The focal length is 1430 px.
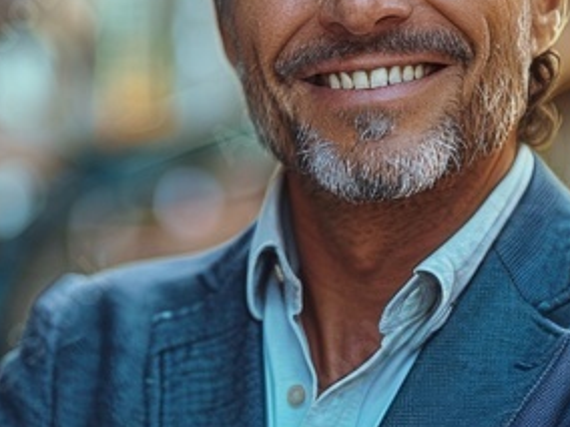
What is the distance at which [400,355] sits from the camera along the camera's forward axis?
1.70 m

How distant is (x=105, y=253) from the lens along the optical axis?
18221 mm

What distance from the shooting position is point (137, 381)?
5.88ft

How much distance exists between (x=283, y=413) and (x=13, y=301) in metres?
6.56

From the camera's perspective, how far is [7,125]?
24.9m

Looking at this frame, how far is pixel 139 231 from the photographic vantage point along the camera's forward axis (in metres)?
25.5

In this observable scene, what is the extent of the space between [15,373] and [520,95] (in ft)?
2.43

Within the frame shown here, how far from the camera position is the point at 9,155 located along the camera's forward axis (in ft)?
77.4

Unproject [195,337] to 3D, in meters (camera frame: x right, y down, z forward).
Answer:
(-0.12, 0.16, 1.83)

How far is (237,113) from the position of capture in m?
12.5

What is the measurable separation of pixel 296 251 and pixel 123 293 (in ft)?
0.80

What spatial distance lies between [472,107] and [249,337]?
0.40m

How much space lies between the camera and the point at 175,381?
1784 mm

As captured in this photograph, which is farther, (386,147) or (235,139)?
(235,139)

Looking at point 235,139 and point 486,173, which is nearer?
point 486,173

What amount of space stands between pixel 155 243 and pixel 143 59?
29999 mm

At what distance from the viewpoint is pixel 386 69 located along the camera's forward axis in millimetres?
1722

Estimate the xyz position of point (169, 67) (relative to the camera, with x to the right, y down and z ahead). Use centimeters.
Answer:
(-412, -521, 5050)

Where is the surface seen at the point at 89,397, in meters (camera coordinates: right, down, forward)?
(-0.25, 0.23, 1.80)

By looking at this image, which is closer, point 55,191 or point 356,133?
point 356,133

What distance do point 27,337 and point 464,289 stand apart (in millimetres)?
590
